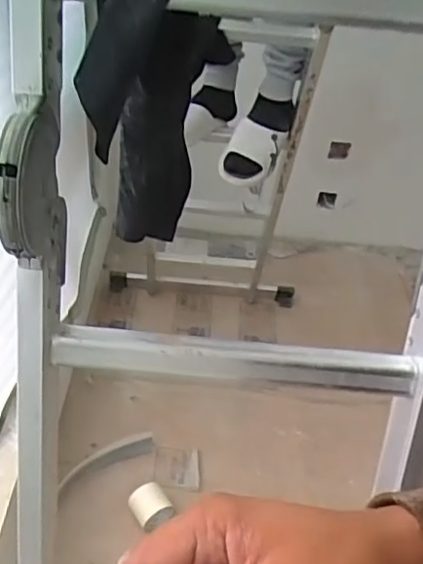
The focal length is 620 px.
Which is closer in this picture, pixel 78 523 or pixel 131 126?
pixel 131 126

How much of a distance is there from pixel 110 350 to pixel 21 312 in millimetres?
77

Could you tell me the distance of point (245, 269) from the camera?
6.220 feet

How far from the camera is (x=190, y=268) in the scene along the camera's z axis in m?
1.90

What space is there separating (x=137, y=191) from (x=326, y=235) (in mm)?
1843

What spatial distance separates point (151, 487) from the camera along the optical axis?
1381mm

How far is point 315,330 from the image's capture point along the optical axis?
204.2cm

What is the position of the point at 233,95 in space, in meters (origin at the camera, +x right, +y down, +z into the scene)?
(0.048, -0.413, 1.387)

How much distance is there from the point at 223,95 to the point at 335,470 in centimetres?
94.6

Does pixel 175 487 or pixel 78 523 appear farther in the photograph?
pixel 175 487

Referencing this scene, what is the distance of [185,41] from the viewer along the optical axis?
0.46 meters

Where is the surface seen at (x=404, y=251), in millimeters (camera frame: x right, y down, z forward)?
(657, -102, 2121)

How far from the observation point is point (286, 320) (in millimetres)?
2005

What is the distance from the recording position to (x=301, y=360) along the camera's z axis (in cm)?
50.8

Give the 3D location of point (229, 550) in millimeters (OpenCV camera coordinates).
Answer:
(8, 118, 269)

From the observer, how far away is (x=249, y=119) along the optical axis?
1304mm

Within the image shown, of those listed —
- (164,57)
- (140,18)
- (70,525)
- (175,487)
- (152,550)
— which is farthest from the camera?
(175,487)

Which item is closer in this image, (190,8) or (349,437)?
(190,8)

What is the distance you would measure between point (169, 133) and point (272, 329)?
1.51 metres

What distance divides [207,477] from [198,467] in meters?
0.05

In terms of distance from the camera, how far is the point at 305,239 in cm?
224.6

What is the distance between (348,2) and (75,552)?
1.20 meters

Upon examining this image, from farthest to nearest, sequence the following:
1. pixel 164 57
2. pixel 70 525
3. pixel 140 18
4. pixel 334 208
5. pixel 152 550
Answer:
pixel 334 208, pixel 70 525, pixel 164 57, pixel 140 18, pixel 152 550
